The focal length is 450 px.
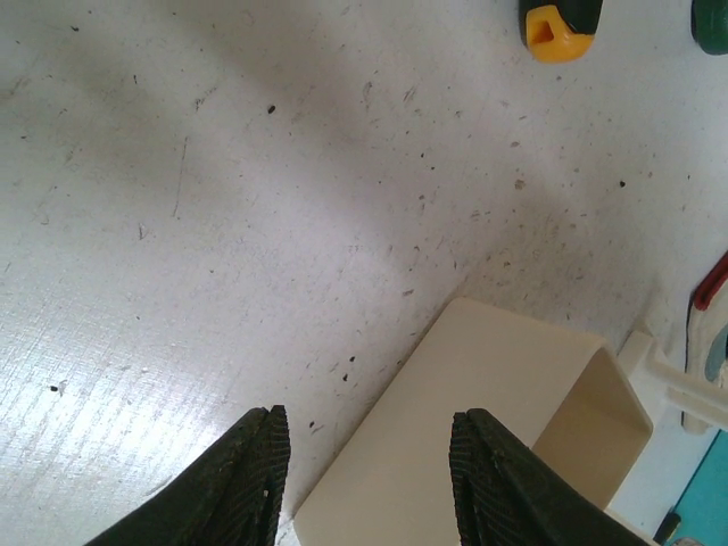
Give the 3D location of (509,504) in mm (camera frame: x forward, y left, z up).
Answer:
(62, -19, -32)

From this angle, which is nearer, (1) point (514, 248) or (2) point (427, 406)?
(2) point (427, 406)

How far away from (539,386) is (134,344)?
13.4cm

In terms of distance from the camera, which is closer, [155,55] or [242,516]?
[242,516]

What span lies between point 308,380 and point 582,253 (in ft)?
0.609

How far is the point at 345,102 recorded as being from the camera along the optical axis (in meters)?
0.149

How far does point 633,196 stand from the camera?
28.0 cm

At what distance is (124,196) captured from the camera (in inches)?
4.77

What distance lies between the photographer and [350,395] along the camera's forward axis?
0.635ft

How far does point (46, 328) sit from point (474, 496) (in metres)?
0.118

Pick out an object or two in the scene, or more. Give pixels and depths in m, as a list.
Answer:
- cream hollow block [423, 435]: 0.175 m
- yellow-tipped tool handle [557, 25]: 0.163 m

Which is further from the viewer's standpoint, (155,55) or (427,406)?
(427,406)

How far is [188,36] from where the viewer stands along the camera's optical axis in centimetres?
11.8

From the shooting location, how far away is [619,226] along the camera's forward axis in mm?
282

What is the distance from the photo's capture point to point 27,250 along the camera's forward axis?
0.371 ft

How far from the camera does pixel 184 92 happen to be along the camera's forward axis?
0.122 metres

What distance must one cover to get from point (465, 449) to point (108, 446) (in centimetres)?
11.8

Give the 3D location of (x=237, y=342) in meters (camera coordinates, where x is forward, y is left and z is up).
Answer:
(0.155, 0.047, -0.022)
